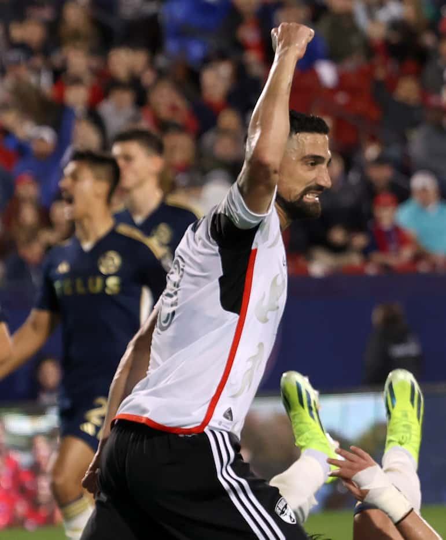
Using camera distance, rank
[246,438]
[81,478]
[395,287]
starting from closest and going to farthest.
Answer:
1. [81,478]
2. [246,438]
3. [395,287]

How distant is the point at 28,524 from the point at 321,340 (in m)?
4.60

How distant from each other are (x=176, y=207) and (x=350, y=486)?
22.1ft

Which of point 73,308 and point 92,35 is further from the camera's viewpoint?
point 92,35

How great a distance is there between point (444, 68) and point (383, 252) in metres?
5.66

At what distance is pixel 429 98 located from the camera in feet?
92.6

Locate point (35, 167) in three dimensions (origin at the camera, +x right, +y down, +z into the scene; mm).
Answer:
(-1894, -1038, 24297)

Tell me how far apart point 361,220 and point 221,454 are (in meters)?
16.1

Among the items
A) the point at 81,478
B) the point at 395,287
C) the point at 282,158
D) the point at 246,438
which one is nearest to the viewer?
the point at 282,158

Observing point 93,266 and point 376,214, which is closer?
point 93,266

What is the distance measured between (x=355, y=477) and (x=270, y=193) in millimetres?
1872

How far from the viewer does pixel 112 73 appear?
26578 millimetres

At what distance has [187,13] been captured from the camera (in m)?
28.6

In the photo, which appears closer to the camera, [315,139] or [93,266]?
[315,139]

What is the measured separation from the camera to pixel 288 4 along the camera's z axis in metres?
28.3

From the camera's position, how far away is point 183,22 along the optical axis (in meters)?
28.6

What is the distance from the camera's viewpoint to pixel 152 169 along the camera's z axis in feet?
52.7

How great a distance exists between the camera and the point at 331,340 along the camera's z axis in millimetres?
21312

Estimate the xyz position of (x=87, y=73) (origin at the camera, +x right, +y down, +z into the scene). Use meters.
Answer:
(-1.51, -2.18, 26.64)

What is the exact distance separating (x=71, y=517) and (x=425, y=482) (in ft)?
20.2

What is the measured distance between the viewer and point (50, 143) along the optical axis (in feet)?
80.3

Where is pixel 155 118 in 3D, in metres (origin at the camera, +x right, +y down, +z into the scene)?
(-0.72, -1.62, 25.67)

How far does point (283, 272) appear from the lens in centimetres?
803
